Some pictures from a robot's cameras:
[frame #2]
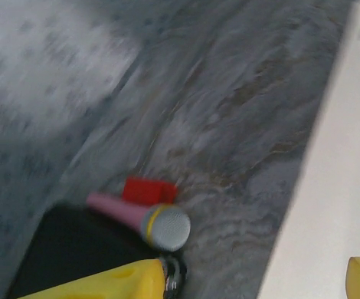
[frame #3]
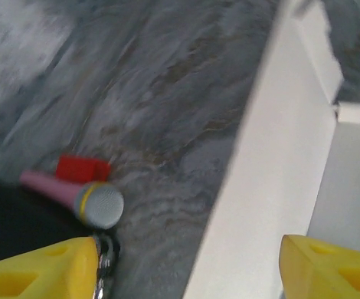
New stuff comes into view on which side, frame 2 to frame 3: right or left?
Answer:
Right.
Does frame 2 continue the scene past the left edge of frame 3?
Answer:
Yes.
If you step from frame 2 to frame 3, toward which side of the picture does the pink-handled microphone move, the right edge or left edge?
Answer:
Left edge.
